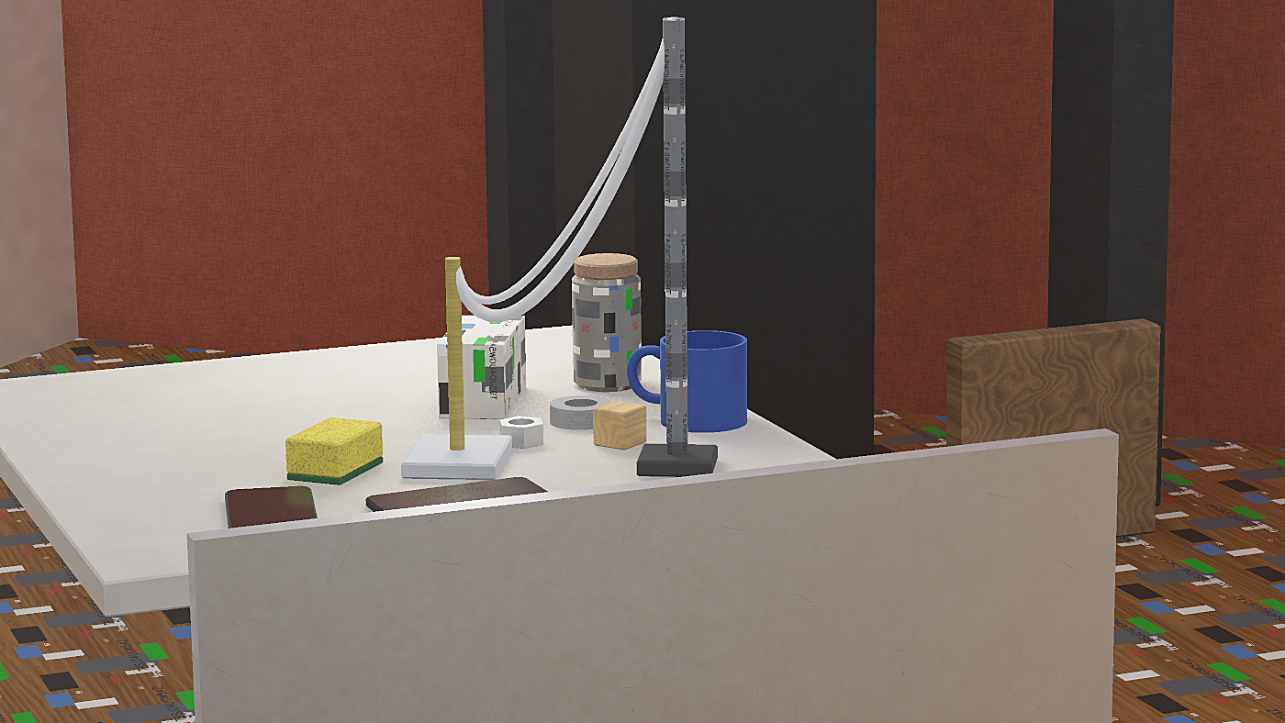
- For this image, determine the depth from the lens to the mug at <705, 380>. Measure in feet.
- 9.8ft.
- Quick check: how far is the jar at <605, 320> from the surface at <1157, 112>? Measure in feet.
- 6.5ft.
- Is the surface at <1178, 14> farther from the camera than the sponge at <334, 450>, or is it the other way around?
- The surface at <1178, 14>.
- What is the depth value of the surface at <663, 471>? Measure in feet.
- 9.3ft.
